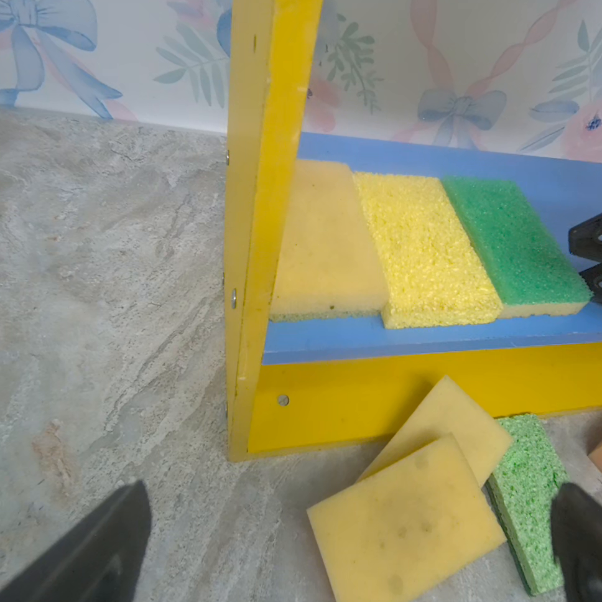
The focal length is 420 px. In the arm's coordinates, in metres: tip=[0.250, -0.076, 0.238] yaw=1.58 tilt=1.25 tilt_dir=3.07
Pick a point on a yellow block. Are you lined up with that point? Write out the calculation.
Yellow block: pixel (405, 525)
Spot straight below the gripper: below the image
Offset right in the image ≈ 0.087 m
Offset up in the image ≈ 0.050 m
Image right, in the arm's axes = (cos(yaw), sin(yaw)) = (cos(1.58), sin(1.58)) = (-0.009, 1.000)
Image up, in the arm's axes = (-sin(yaw), cos(yaw)) = (-1.000, -0.009)
Move = offset right * image right + offset up * image up = 0.087 * (-0.009, 1.000) + 0.050 * (-1.000, -0.009) = (-0.051, 0.087) m
New position = tip + move = (0.250, -0.076) + (-0.051, 0.087) = (0.199, 0.011) m
Distance to move = sqrt((-0.051)^2 + 0.087^2) = 0.101 m
Lined up (within 0.02 m)? 0.101 >= 0.02, so no
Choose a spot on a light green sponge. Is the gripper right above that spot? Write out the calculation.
Light green sponge: pixel (526, 481)
Spot straight below the gripper: below the image
Offset right in the image ≈ 0.204 m
Offset up in the image ≈ 0.091 m
Image right, in the arm's axes = (cos(yaw), sin(yaw)) = (cos(1.58), sin(1.58)) = (-0.009, 1.000)
Image up, in the arm's axes = (-sin(yaw), cos(yaw)) = (-1.000, -0.009)
Move = offset right * image right + offset up * image up = 0.204 * (-0.009, 1.000) + 0.091 * (-1.000, -0.009) = (-0.093, 0.203) m
New position = tip + move = (0.250, -0.076) + (-0.093, 0.203) = (0.157, 0.127) m
Distance to move = sqrt((-0.093)^2 + 0.203^2) = 0.223 m
Lined up (within 0.02 m)? 0.223 >= 0.02, so no
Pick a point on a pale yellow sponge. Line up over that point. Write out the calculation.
Pale yellow sponge: pixel (439, 283)
Spot straight below the gripper: below the image
Offset right in the image ≈ 0.077 m
Offset up in the image ≈ 0.142 m
Image right, in the arm's axes = (cos(yaw), sin(yaw)) = (cos(1.58), sin(1.58)) = (-0.009, 1.000)
Image up, in the arm's axes = (-sin(yaw), cos(yaw)) = (-1.000, -0.009)
Move = offset right * image right + offset up * image up = 0.077 * (-0.009, 1.000) + 0.142 * (-1.000, -0.009) = (-0.143, 0.076) m
New position = tip + move = (0.250, -0.076) + (-0.143, 0.076) = (0.107, 0.000) m
Distance to move = sqrt((-0.143)^2 + 0.076^2) = 0.162 m
Lined up already (within 0.02 m)? 0.162 >= 0.02, so no
